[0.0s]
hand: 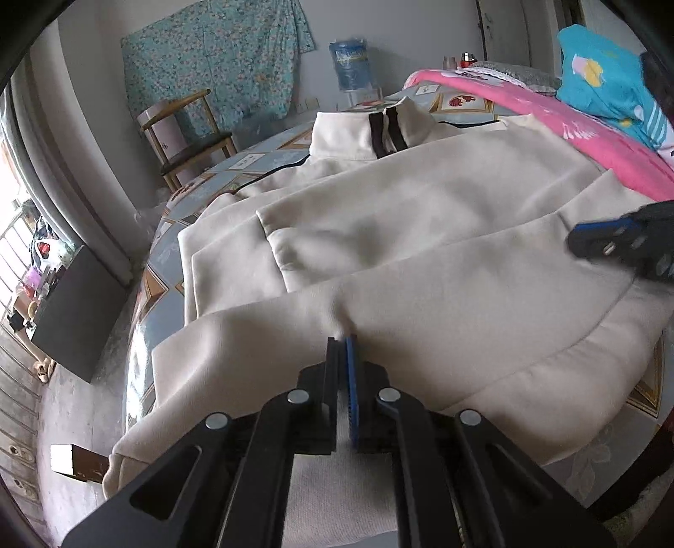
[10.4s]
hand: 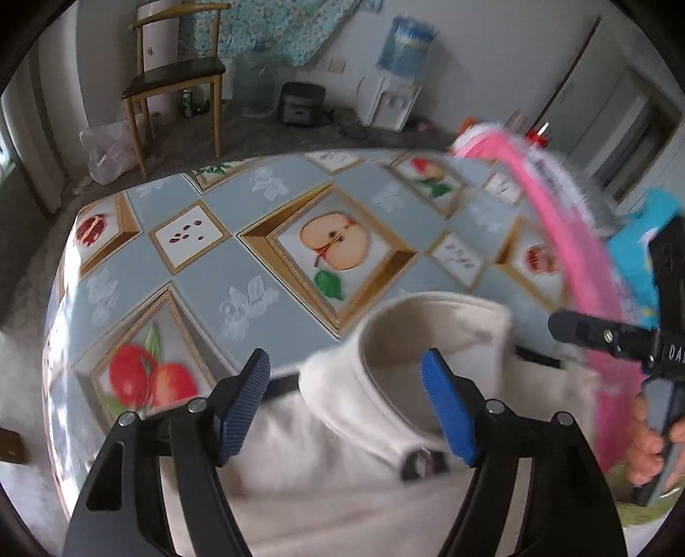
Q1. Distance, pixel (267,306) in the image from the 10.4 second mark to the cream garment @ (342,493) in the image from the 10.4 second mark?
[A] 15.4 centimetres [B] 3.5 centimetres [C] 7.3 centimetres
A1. [A]

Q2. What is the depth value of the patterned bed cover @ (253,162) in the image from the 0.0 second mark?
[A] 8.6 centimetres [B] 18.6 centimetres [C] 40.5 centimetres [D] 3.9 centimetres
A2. [C]

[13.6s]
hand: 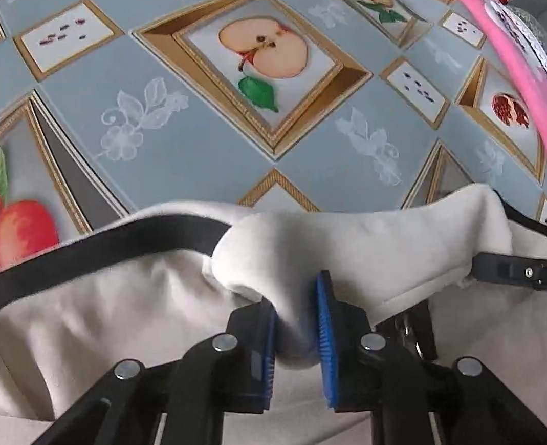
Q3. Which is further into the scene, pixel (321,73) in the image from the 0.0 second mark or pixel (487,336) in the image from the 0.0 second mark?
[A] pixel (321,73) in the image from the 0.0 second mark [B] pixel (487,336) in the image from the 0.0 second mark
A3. [A]

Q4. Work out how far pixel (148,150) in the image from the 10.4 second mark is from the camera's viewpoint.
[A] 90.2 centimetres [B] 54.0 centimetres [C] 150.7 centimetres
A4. [A]

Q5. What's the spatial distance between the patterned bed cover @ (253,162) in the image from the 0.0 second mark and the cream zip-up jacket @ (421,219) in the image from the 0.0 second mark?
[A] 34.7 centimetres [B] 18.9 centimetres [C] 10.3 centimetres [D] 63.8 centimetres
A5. [A]

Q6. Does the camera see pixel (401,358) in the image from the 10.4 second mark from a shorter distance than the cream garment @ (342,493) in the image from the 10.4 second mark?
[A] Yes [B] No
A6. [B]

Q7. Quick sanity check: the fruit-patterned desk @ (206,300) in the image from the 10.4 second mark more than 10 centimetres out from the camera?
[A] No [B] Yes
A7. [B]

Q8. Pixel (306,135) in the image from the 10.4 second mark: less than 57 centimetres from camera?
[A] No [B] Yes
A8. [A]

